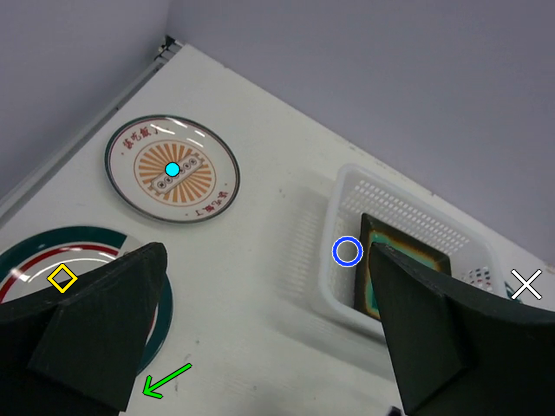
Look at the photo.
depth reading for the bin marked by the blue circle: 58.8 cm
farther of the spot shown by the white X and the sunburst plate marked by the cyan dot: the spot shown by the white X
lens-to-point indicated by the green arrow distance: 36.7 cm
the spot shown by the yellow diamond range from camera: 38.6 cm
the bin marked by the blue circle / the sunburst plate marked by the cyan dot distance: 31.9 cm
